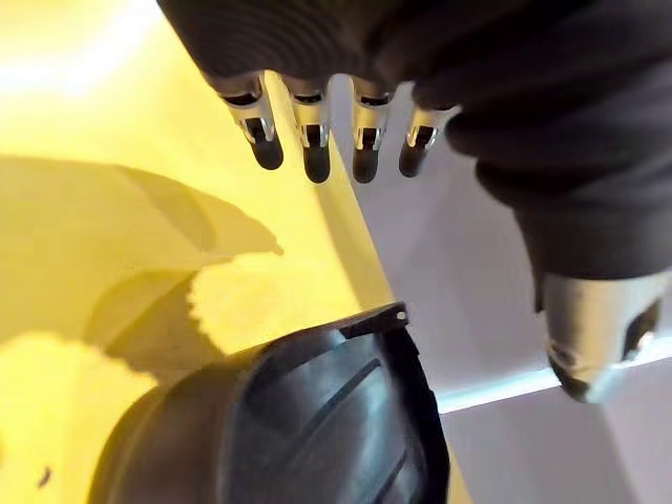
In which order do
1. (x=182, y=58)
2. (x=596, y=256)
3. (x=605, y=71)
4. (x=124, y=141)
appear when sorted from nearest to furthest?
(x=605, y=71) → (x=596, y=256) → (x=124, y=141) → (x=182, y=58)

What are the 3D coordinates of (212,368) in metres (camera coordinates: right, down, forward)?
(-0.029, 0.022, 0.074)

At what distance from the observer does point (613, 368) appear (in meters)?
0.10

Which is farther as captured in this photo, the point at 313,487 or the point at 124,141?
the point at 124,141

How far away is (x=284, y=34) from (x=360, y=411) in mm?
110

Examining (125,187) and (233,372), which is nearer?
(233,372)

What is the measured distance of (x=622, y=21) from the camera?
0.05 metres

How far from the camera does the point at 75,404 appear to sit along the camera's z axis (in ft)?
0.22

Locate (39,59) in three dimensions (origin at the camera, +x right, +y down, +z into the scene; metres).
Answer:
(-0.103, -0.072, 0.109)

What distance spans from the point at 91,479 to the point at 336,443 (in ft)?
0.20

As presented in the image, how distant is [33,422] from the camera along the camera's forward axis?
6.3cm

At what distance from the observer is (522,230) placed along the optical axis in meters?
0.09

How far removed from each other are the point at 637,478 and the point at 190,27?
876 mm

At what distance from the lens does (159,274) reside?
0.290 feet

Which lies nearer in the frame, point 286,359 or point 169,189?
point 286,359

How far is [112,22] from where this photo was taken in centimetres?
13.6

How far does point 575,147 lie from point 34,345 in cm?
14.2

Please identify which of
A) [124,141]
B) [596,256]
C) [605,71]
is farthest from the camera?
[124,141]

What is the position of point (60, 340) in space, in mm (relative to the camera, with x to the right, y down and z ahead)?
(-60, 15, 69)

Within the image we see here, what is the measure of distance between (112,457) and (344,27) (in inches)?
3.78

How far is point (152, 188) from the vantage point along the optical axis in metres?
0.13

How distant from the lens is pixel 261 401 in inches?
3.06

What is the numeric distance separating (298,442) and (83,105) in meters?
0.14
